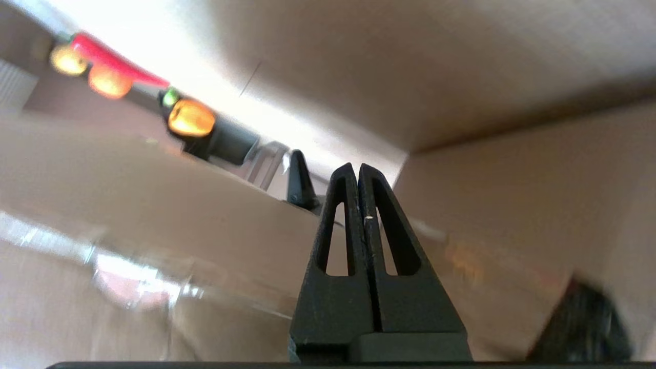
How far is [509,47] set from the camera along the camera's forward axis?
185 millimetres

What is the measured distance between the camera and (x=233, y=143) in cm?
94.8

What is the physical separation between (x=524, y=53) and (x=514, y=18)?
0.084 feet

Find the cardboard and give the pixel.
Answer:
[512,204]

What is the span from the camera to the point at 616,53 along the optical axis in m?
0.16

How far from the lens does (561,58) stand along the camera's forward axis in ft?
0.57

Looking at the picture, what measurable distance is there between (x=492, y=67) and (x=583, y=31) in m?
0.05

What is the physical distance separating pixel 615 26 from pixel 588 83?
0.04 metres

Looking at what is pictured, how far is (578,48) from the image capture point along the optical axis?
0.16 metres

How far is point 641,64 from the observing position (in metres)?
0.15

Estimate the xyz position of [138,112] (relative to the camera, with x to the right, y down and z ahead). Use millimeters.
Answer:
(-590, -230, 1011)

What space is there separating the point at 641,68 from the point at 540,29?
0.05 metres

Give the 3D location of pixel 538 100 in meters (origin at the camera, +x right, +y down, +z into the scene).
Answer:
(0.140, -0.056, 0.212)

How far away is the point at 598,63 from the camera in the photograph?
0.544ft

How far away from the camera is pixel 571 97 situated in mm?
196
